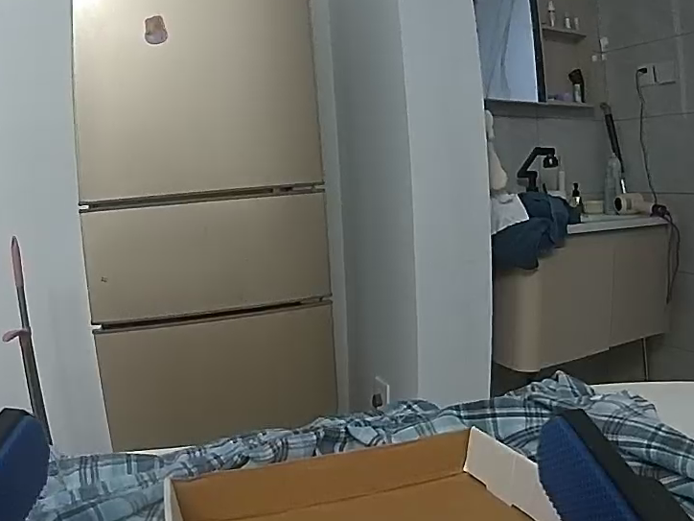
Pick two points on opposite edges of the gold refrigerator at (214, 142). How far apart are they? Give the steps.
True size ≈ 51.5 cm
Edges: (76, 153), (318, 135)
Size in pixels = √((318 − 76)² + (153 − 135)²) = 243 px
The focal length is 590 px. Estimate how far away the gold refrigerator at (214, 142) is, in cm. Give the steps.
Distance = focal length × true size / size in pixels = 590 × 51.5 / 243 = 125.0 cm
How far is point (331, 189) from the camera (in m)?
1.87
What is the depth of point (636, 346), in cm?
207.2
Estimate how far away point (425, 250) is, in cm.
146.2
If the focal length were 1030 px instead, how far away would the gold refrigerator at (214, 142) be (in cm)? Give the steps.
Distance = focal length × true size / size in pixels = 1030 × 51.5 / 243 = 218.3 cm
